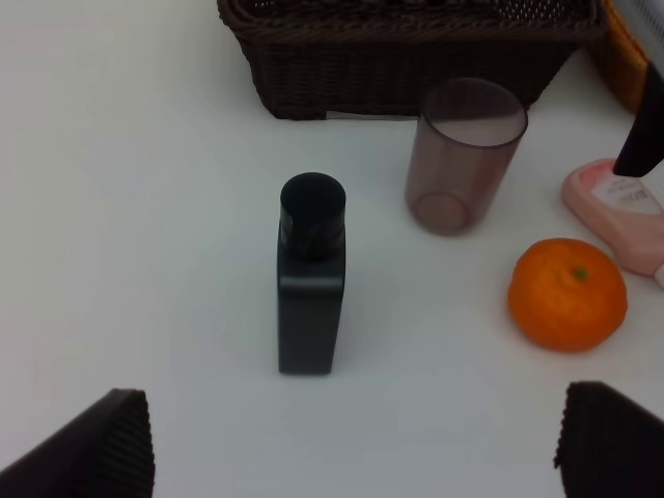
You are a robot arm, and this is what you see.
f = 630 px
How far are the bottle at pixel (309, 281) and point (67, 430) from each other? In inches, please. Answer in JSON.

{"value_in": 7.8}

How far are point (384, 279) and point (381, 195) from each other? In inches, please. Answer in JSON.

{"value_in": 3.1}

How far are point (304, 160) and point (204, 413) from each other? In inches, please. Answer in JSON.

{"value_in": 8.7}

